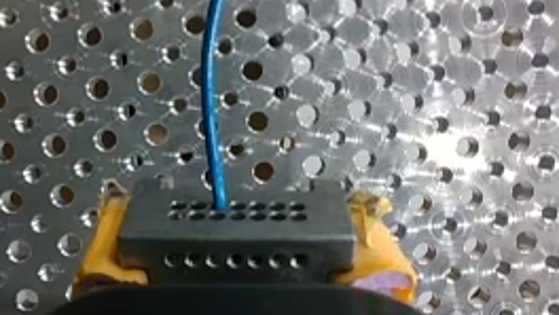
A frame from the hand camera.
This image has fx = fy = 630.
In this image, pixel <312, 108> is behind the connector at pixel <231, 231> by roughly 14 centimetres.
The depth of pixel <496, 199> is 26 centimetres.
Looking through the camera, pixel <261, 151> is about 25 centimetres away.
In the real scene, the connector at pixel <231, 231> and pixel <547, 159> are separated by 18 centimetres, point to point.
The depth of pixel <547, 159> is 26 centimetres.
